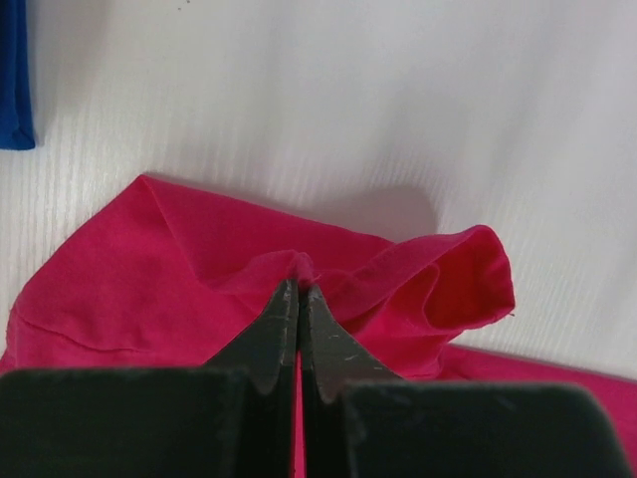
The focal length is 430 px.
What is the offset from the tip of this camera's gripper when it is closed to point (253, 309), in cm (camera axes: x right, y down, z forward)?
(-2.4, 1.5, 5.8)

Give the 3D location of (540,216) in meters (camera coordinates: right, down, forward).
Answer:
(0.112, -0.011, 0.222)

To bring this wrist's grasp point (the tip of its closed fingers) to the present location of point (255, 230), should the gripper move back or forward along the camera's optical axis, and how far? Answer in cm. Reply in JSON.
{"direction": "forward", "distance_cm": 4.9}

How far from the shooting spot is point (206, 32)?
0.582 feet

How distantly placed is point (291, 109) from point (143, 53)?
66 mm

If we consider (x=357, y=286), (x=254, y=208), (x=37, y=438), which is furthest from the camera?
(x=254, y=208)

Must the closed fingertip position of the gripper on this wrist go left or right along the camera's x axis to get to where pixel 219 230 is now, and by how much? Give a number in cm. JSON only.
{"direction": "left", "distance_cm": 3.8}

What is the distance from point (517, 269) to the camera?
229 mm

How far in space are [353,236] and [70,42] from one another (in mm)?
148

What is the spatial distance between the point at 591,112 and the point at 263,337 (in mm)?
202

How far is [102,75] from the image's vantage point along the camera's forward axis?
176 millimetres

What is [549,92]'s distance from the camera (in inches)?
8.08

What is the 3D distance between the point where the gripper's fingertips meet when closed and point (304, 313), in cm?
3.2

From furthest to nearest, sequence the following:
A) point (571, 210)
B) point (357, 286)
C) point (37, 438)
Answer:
point (571, 210), point (357, 286), point (37, 438)

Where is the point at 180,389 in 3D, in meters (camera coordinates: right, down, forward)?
(-0.011, 0.012, 0.032)

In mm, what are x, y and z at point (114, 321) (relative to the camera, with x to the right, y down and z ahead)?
(-98, 39, 201)

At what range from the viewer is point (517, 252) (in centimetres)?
22.6

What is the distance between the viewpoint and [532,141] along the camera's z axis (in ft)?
0.691

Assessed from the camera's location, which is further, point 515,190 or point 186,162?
point 515,190

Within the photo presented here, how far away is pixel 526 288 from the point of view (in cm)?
23.3

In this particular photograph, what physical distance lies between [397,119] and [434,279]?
2.98 inches

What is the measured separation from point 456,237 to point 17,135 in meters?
0.186

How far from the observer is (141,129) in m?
0.184

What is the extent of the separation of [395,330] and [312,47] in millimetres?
135

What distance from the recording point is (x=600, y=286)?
23.9cm

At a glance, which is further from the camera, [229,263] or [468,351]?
[468,351]
